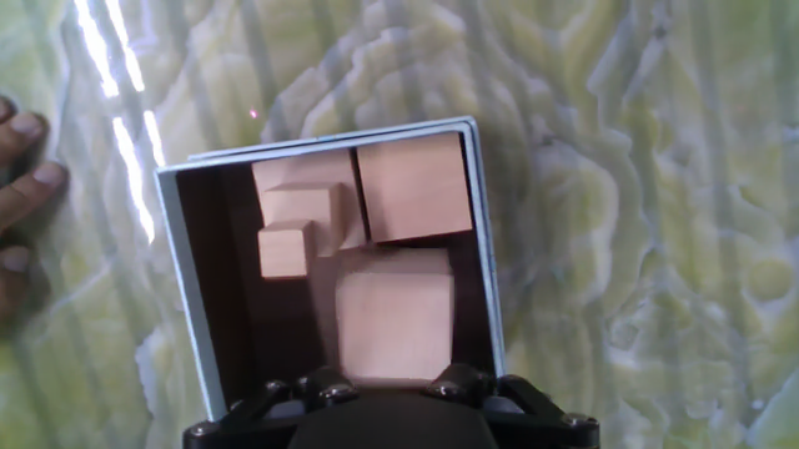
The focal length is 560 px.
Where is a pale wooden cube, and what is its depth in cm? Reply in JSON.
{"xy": [412, 167], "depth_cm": 26.8}
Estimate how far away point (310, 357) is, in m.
0.34
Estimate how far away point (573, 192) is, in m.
0.33
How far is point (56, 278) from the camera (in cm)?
35.1
